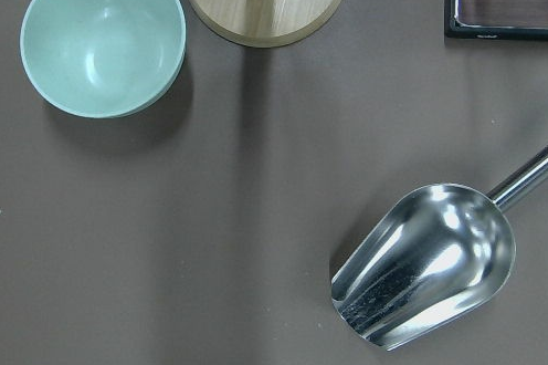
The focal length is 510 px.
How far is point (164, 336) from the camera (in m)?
0.429
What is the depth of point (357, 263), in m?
0.405
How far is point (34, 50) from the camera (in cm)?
41.8
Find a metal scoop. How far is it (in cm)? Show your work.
Location: (429, 268)
Opposite edges: (451, 184), (502, 287)
Size in pixels = √((502 - 451)² + (287 - 184)²) = 115 px
True size ≈ 8.4 cm
Distance = focal length × true size / size in pixels = 510 × 8.4 / 115 = 37.3 cm
